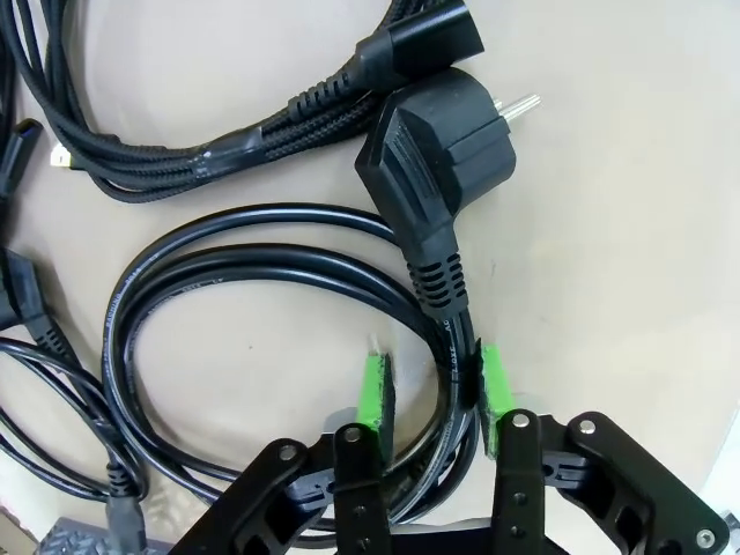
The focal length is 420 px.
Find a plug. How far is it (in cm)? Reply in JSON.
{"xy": [437, 149], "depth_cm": 9.8}
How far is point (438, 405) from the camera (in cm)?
15.7
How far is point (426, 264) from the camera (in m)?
0.12
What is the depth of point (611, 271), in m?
0.14
